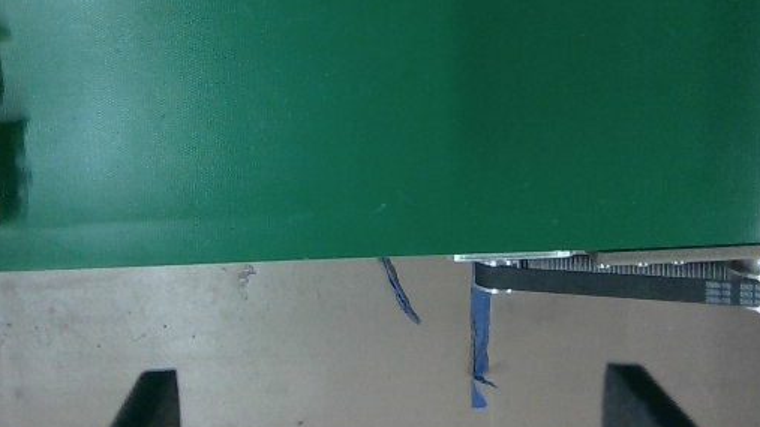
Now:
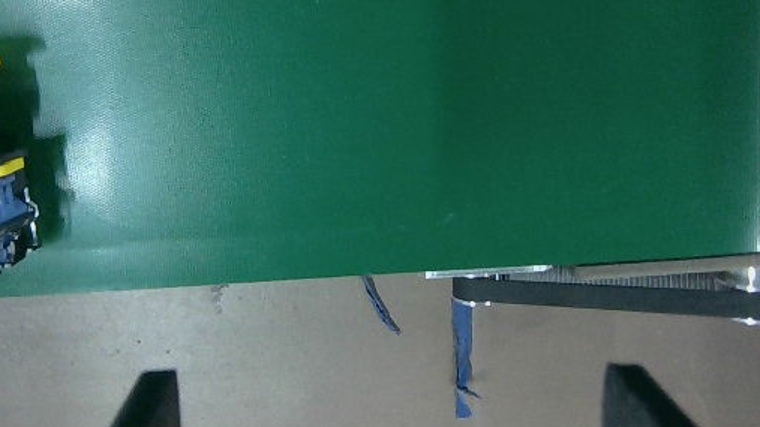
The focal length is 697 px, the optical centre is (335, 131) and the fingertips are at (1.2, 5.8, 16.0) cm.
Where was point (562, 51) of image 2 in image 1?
[576, 51]
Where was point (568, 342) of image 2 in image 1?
[583, 334]
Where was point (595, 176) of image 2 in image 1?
[610, 166]
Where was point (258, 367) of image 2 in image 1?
[281, 354]
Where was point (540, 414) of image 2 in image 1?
[554, 405]
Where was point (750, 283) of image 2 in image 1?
out of view
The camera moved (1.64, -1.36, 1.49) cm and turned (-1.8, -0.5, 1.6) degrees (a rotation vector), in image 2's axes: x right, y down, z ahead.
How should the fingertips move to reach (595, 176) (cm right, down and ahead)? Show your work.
Match in image 1: (610, 166)
Lens distortion: small
Without the rotation = (610, 166) rotated by (1.8, 0.5, -1.6) degrees = (617, 136)
Parallax in y = 136 - 176 = -40 px
Pixels from centre = 136 - 131 = 5 px
Depth = (focal length * move down - pixels from centre * move ahead) / parallax = (697 * (-1.36) - 5 * 1.49) / (-40) = (-947.92 - 7.45) / (-40) = -955.37 / (-40) = 23.9 cm
Right of the camera = (x - centre x) * depth / focal length = (595 - 335) * 23.9 / 697 = 8.9 cm
Down from the camera = (y - centre y) * depth / focal length = (176 - 131) * 23.9 / 697 = 1.5 cm
Offset = (right, down, depth) - fingertips = (8.9, 1.5, 23.9) - (1.2, 5.8, 16.0) = (7.7, -4.3, 7.9) cm
Would the fingertips close on that exact spot? no
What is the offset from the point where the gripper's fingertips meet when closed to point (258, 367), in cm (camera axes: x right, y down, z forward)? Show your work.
Match in image 1: (281, 354)
Lens distortion: small
Without the rotation = (281, 354) rotated by (1.8, 0.5, -1.6) degrees = (293, 331)
Parallax in y = 331 - 367 = -36 px
Pixels from centre = 331 - 131 = 200 px
Depth = (focal length * move down - pixels from centre * move ahead) / parallax = (697 * (-1.36) - 200 * 1.49) / (-36) = (-947.92 - 298) / (-36) = -1245.92 / (-36) = 34.6 cm
Right of the camera = (x - centre x) * depth / focal length = (258 - 335) * 34.6 / 697 = -3.8 cm
Down from the camera = (y - centre y) * depth / focal length = (367 - 131) * 34.6 / 697 = 11.7 cm
Offset = (right, down, depth) - fingertips = (-3.8, 11.7, 34.6) - (1.2, 5.8, 16.0) = (-5.0, 5.9, 18.6) cm
Would the fingertips close on that exact spot? no
